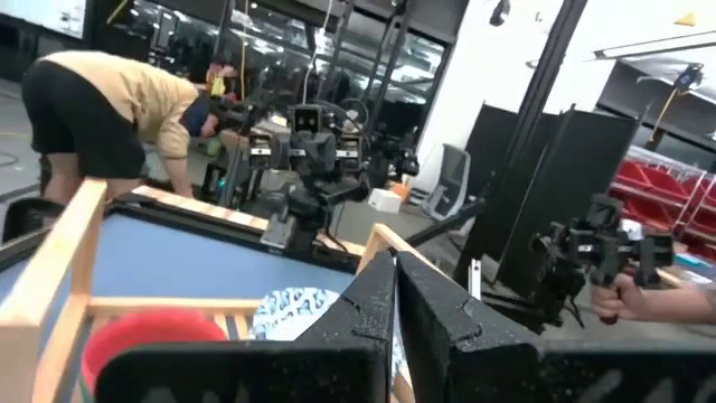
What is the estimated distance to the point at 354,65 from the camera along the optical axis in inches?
137.91

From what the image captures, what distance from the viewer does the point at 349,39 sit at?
3.439 meters

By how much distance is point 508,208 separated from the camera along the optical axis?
846 mm

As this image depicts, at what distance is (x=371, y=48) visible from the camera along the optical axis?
3.488m

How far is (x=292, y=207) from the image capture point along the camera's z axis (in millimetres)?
731

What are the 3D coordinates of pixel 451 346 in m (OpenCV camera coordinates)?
(0.015, 0.023, 0.059)

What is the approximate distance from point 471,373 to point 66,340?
408mm

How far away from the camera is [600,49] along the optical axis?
2955 mm

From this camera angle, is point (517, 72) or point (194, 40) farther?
point (517, 72)

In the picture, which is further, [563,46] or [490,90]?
[490,90]

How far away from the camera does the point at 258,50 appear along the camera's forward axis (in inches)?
135.38

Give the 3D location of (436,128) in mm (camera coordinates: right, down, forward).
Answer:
(808, -822, 3867)

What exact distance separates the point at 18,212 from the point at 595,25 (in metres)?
3.683

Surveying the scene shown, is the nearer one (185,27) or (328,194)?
(328,194)

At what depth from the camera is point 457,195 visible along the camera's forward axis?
154.94 inches

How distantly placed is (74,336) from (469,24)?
409.9cm

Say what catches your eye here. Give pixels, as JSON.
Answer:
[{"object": "white dishes", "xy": [297, 310]}]

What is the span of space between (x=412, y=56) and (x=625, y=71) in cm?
189.3
